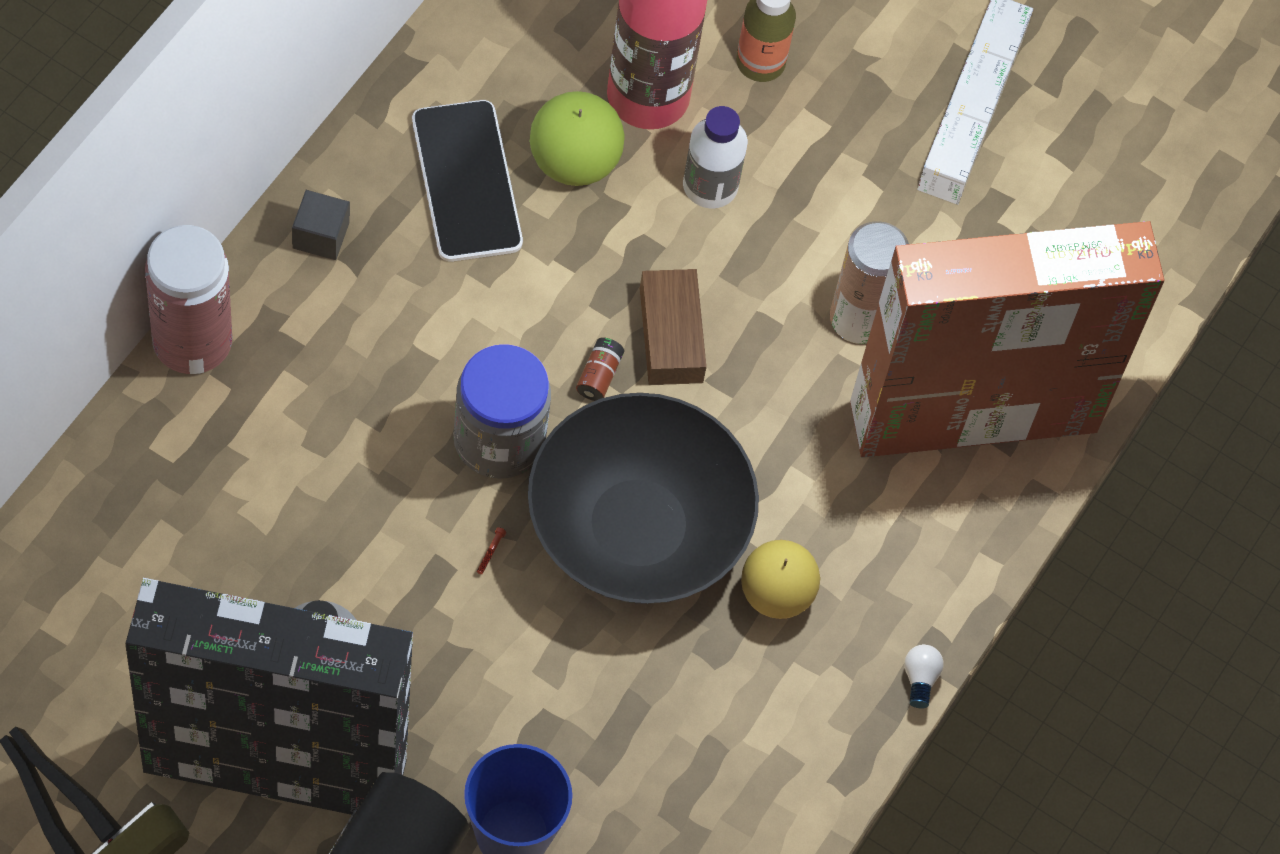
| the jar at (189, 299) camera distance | 2.94 m |
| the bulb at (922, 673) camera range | 2.96 m |
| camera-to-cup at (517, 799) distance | 2.91 m |
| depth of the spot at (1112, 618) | 3.89 m |
